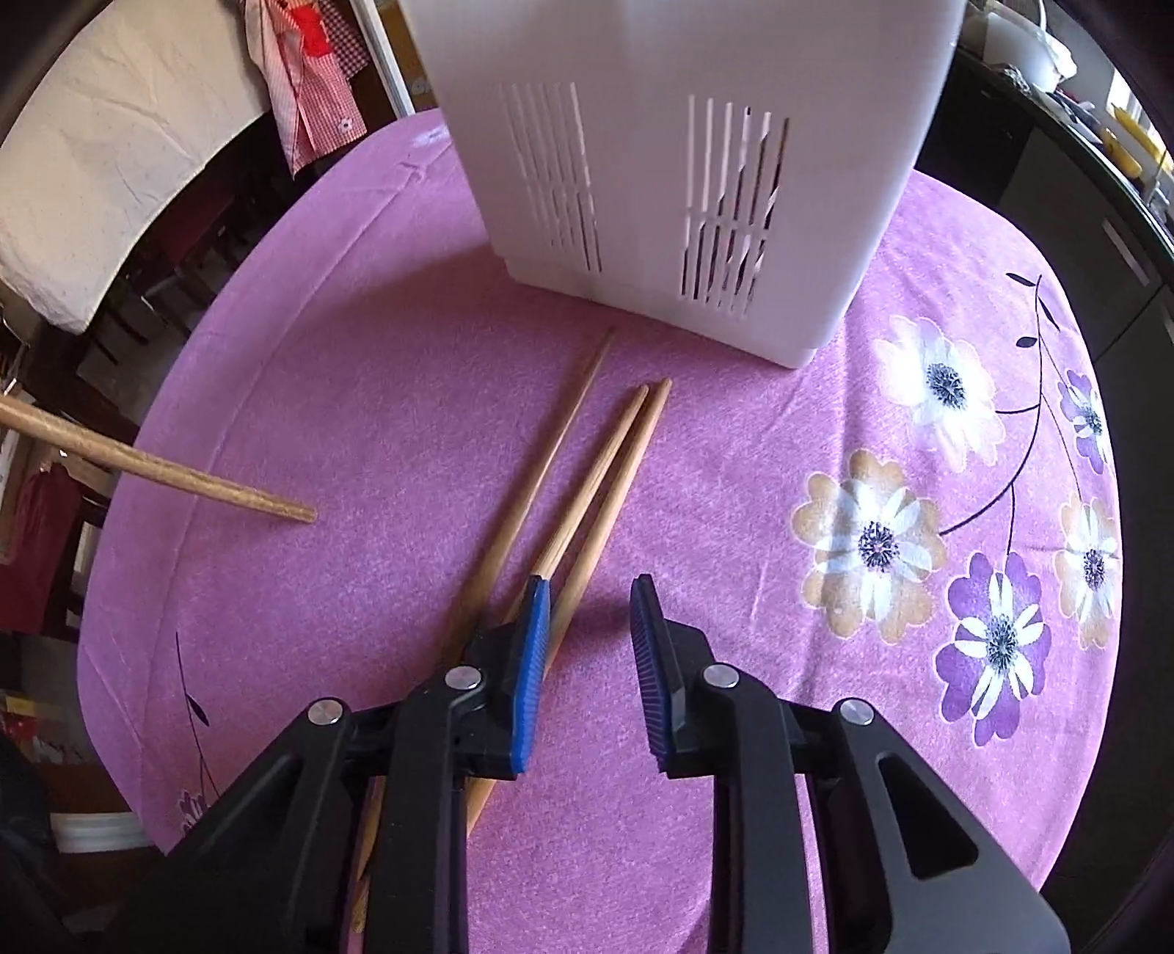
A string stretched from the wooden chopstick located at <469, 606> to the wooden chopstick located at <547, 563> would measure 2.8 centimeters.
